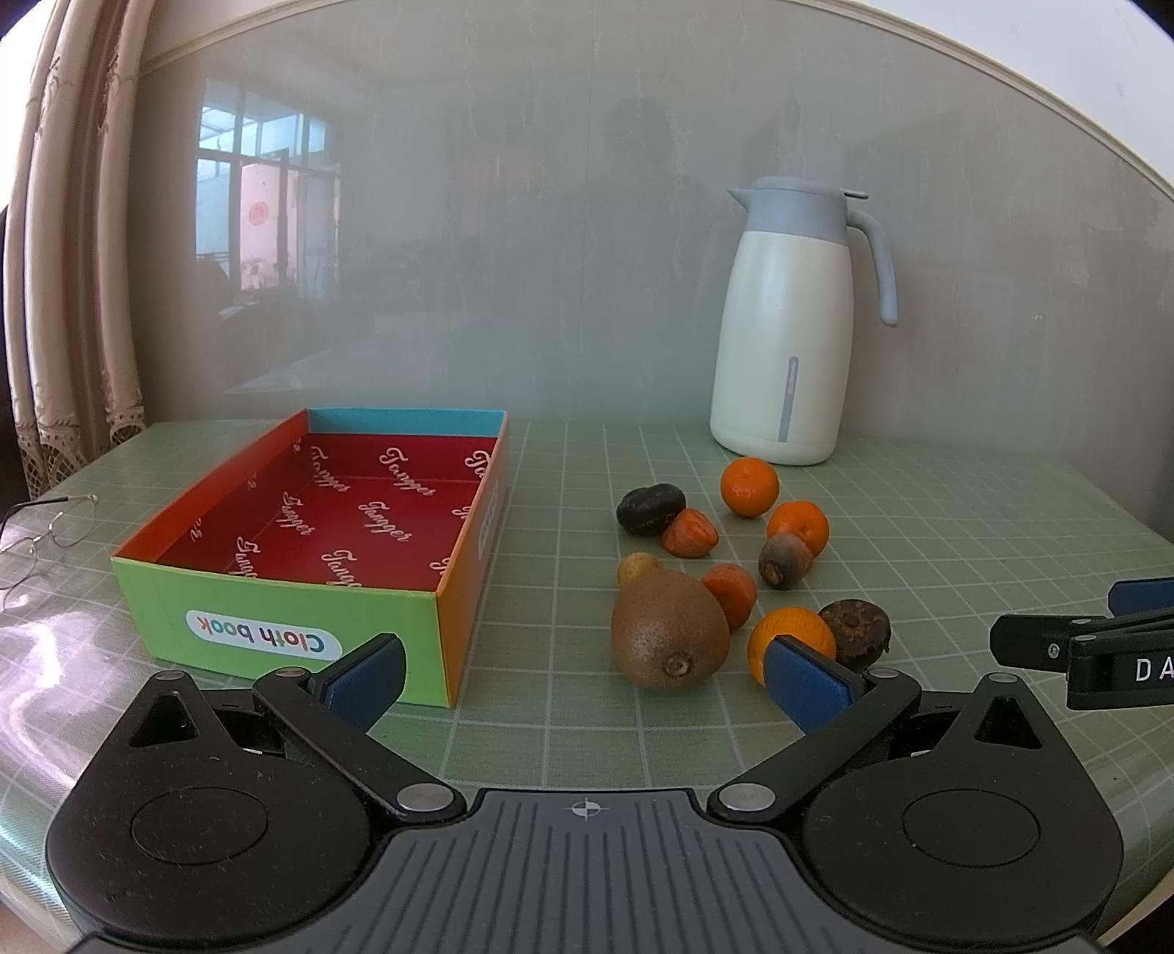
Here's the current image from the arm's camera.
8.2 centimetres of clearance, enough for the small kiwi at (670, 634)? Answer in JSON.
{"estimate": true}
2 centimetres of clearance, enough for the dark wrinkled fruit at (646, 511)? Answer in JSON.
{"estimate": false}
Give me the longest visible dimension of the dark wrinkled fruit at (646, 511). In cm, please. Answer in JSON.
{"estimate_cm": 4.5}
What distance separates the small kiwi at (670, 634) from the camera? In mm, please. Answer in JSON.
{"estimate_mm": 212}
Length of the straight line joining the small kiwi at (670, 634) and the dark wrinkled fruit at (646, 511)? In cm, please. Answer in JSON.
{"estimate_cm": 14.1}
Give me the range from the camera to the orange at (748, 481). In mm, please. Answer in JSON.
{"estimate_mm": 375}
